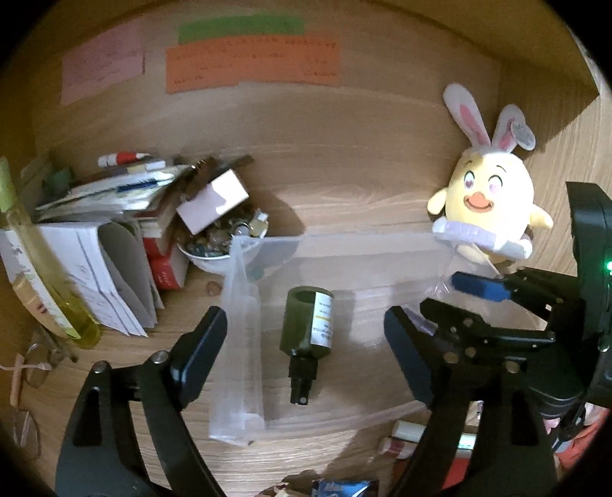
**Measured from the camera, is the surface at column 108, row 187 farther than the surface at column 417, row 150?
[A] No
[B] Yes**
A

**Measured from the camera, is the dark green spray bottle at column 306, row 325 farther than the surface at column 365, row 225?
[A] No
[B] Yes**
A

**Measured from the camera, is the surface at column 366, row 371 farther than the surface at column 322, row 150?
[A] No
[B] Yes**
A

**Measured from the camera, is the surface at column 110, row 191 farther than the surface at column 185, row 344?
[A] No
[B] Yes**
B

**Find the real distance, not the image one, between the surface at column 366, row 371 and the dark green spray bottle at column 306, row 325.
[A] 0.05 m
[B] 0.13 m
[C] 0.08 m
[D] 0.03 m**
C

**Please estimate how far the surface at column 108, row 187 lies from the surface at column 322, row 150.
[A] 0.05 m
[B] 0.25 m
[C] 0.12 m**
B

